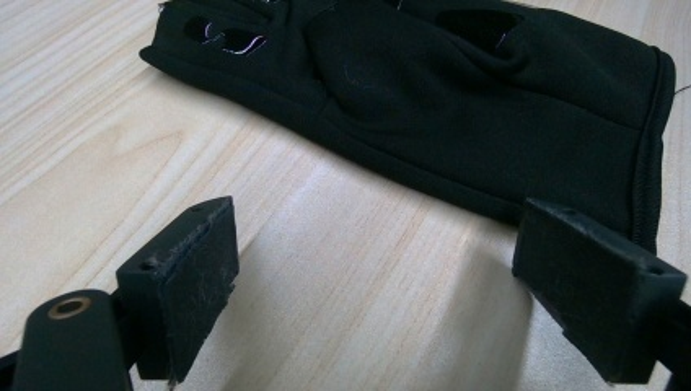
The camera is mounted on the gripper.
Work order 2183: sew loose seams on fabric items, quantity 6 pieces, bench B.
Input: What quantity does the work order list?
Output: 6 pieces
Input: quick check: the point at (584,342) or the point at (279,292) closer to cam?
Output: The point at (584,342).
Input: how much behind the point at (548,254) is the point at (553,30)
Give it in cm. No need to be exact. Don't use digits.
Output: Five centimetres.
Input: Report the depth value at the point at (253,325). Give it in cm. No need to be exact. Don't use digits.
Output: Ten centimetres.
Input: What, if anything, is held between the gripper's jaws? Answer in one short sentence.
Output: The gripper is not holding anything between its jaws.
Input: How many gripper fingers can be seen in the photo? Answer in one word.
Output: Two
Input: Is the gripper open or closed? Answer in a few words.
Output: It is open.
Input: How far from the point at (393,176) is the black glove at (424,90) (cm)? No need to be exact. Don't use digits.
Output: Three centimetres.
